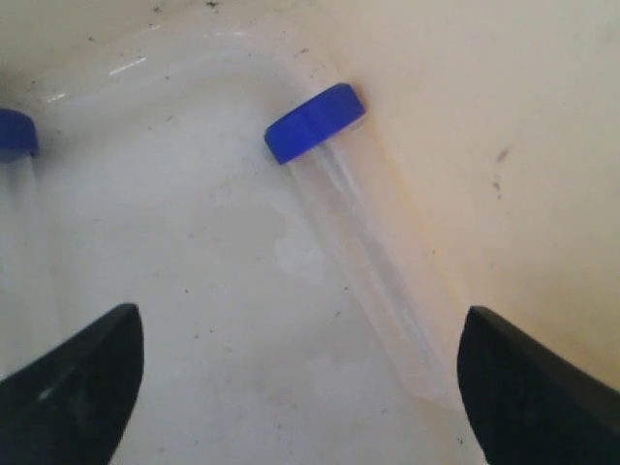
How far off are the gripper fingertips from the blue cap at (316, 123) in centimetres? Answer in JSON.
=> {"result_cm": 6.5}
